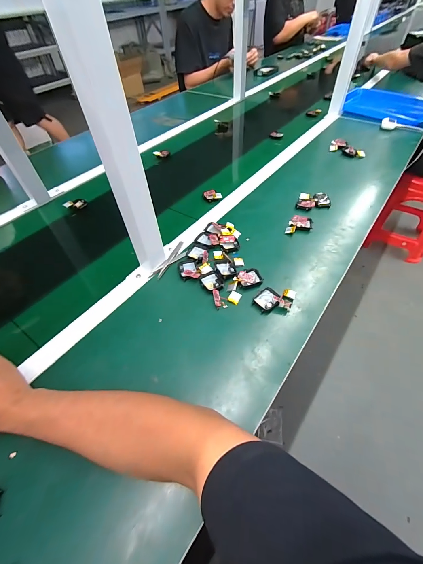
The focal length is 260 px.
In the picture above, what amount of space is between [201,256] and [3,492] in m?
0.433

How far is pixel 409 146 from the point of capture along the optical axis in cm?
86.0

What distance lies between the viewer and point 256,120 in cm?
227.8

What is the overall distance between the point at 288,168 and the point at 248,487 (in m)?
0.796

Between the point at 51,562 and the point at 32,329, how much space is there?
0.304 metres

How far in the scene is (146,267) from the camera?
50.7cm

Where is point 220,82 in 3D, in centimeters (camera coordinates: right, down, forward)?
(4.9, -108.1, 139.9)

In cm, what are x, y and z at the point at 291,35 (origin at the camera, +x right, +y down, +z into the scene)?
(50.9, -156.1, 163.6)

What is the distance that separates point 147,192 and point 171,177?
0.494 m

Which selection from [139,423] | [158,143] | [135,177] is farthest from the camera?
[158,143]

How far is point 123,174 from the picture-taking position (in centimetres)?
35.8

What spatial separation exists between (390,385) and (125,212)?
121.3 cm

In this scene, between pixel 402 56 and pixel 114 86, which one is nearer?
pixel 114 86

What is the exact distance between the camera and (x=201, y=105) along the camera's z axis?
4.942 ft

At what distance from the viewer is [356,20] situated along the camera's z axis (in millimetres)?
767

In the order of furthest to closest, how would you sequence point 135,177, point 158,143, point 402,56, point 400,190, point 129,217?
point 400,190, point 402,56, point 158,143, point 129,217, point 135,177

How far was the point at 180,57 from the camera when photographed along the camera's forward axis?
1404mm

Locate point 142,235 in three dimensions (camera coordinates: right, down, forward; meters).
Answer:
(-0.117, -0.079, 0.438)

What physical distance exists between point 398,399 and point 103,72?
1339mm

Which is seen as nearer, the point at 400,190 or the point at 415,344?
the point at 415,344

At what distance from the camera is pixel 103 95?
0.961ft

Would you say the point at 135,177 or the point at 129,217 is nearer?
the point at 135,177

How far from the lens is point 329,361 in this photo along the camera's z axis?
3.469ft
